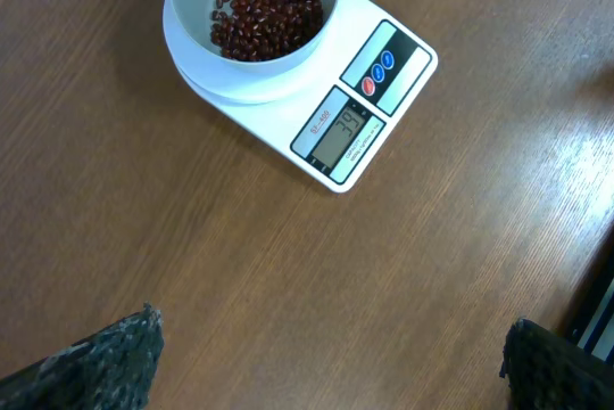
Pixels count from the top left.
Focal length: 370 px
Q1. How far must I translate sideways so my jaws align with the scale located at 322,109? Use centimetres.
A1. Left by 1.5cm

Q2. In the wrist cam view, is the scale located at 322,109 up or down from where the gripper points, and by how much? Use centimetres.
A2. Up by 0.7cm

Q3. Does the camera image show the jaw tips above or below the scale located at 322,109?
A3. Below

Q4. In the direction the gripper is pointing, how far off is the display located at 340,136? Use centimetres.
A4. About 23.8cm

